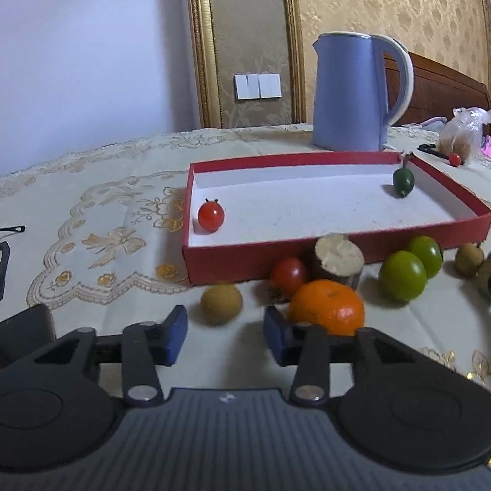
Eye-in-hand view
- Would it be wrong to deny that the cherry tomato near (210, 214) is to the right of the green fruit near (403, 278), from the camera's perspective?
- no
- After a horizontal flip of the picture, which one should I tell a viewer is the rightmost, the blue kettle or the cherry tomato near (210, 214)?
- the cherry tomato
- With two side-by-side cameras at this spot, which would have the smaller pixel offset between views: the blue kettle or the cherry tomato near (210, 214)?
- the blue kettle
